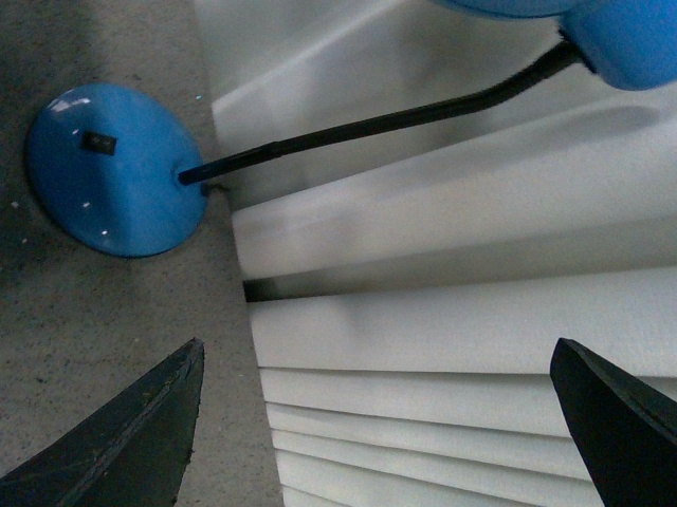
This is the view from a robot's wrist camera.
Q: How far from the camera would you say the point at (324, 104) is? Round it.
A: Approximately 36 cm.
Q: Please estimate how far the point at (317, 236) lies from the point at (199, 277). Round it.
A: Approximately 12 cm.
Q: How far away does the point at (199, 277) sit from the point where this was shot? Round it.
A: Approximately 39 cm.
